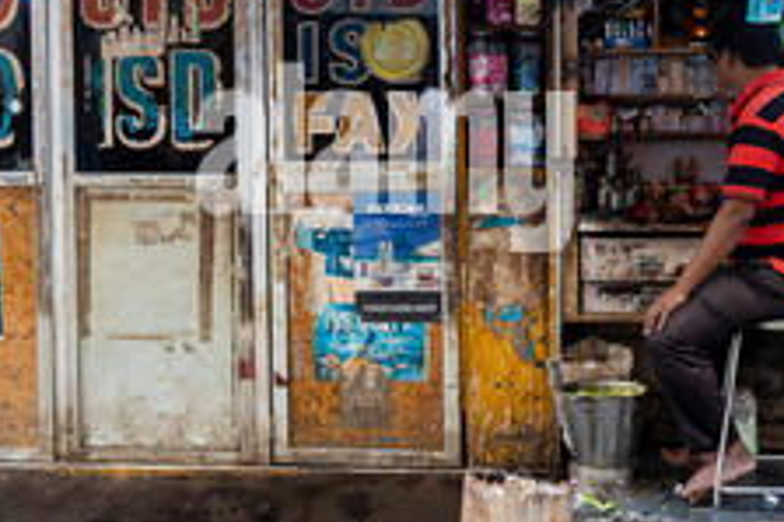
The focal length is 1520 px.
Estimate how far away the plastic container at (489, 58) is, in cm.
623.4
